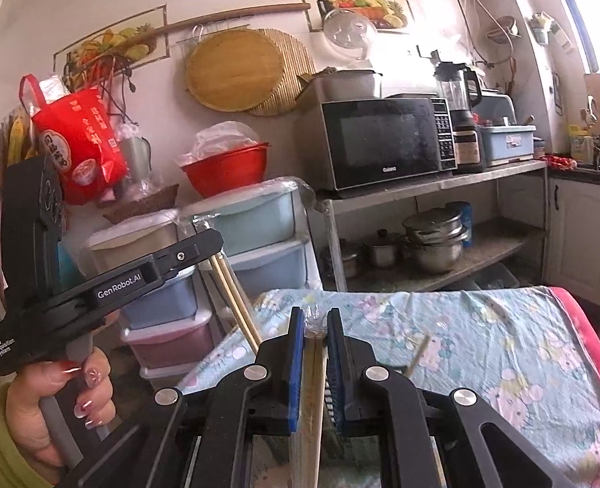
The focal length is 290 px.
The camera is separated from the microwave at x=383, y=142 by 80cm.
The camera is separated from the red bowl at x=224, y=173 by 77cm.
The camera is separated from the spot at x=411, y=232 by 98cm.
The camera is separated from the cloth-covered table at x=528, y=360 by 33cm.
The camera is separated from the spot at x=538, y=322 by 40cm.
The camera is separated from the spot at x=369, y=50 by 102cm.
